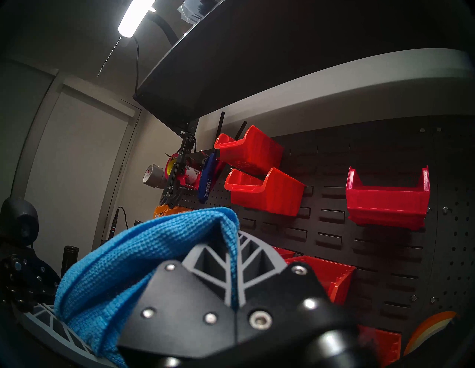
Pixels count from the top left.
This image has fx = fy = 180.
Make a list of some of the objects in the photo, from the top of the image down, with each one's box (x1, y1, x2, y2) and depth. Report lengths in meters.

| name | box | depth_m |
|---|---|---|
| clear plastic bag | [178, 0, 219, 25] | 0.385 |
| blue tool | [198, 111, 225, 204] | 0.514 |
| red plastic bin | [214, 125, 284, 175] | 0.406 |
| red plastic bin | [346, 167, 430, 230] | 0.178 |
| red plastic bin | [224, 167, 305, 216] | 0.336 |
| black cylinder | [61, 246, 79, 278] | 0.587 |
| red plastic bin | [272, 247, 296, 259] | 0.372 |
| red plastic bin | [285, 256, 356, 305] | 0.310 |

